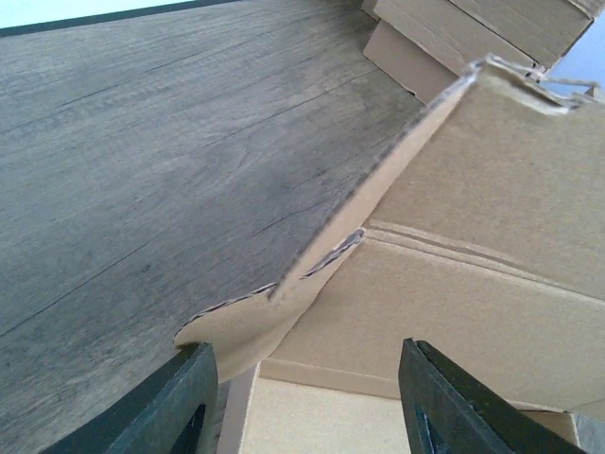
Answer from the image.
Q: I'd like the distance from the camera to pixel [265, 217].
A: 285 mm or so.
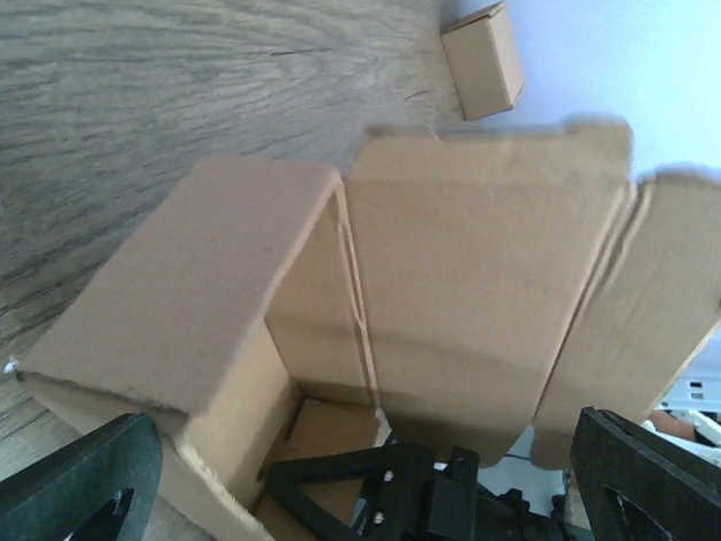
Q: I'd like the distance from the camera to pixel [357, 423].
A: 258 mm or so.
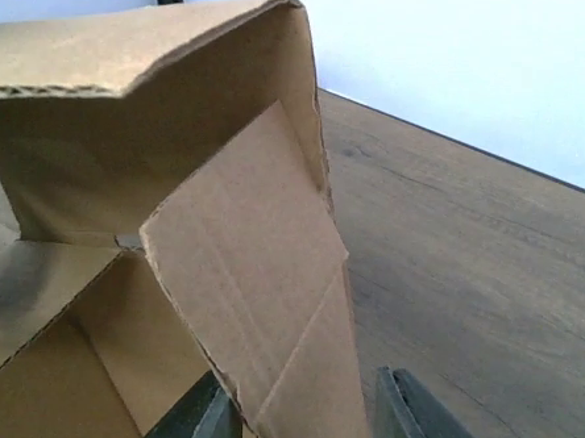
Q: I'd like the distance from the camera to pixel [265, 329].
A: 88 mm or so.
